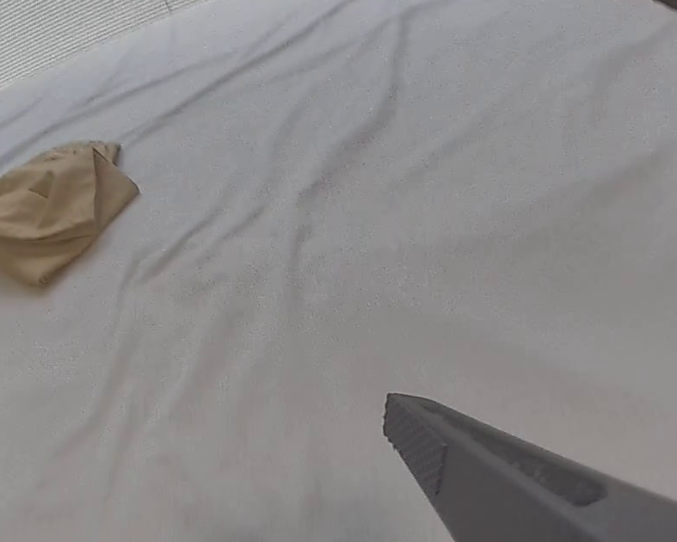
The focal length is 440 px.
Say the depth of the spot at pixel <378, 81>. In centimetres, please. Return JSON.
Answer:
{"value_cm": 61.3}
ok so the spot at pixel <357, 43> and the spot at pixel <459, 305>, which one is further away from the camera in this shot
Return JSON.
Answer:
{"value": "spot at pixel <357, 43>"}
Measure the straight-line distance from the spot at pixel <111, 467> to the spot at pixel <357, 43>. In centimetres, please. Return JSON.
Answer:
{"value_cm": 69.4}
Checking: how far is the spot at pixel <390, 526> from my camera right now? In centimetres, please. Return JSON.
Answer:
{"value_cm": 28.9}
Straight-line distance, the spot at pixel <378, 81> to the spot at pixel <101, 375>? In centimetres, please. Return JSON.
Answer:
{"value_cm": 52.0}
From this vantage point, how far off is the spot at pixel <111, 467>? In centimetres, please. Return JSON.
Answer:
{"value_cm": 32.6}
